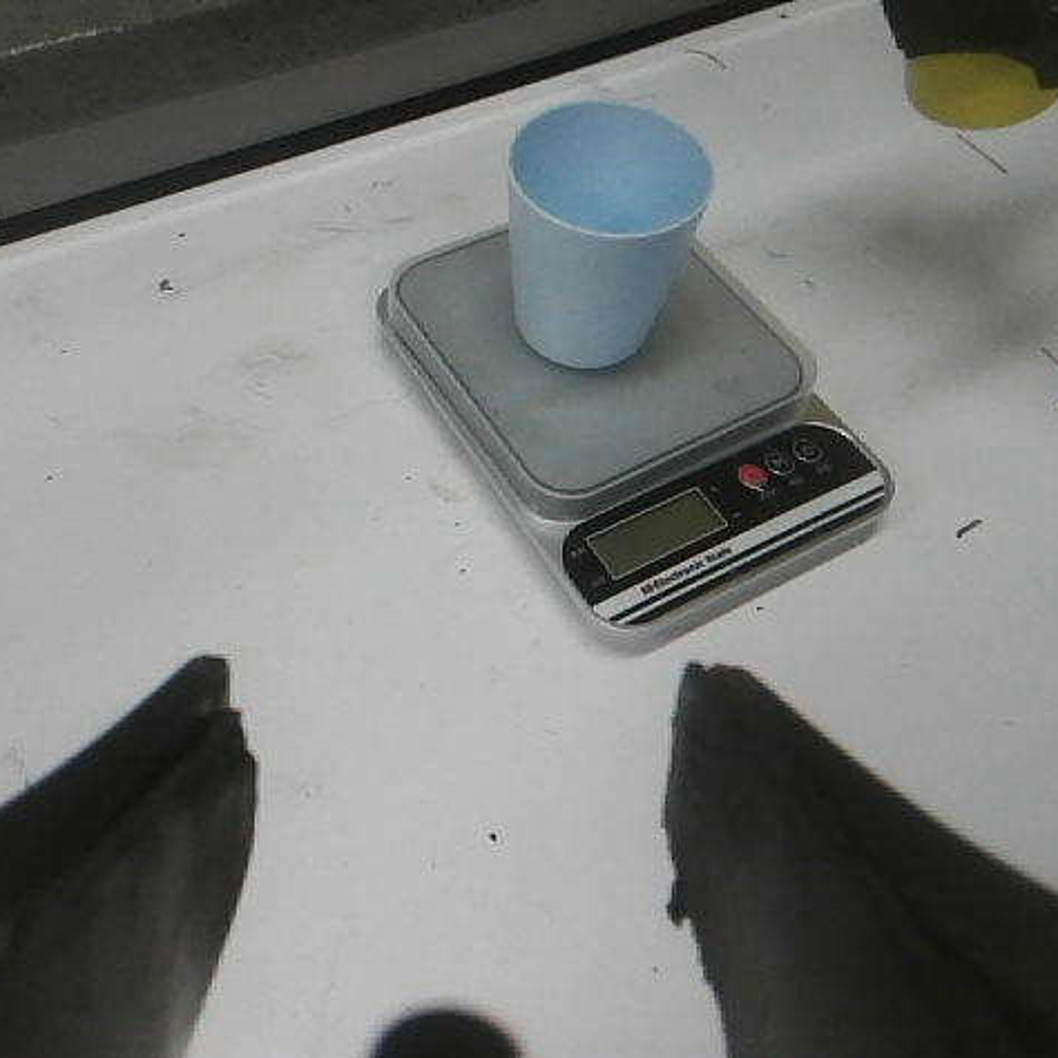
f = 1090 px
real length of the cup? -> Approx. 0.101 meters.
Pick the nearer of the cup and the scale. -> The cup.
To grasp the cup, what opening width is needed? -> Approx. 0.066 meters.
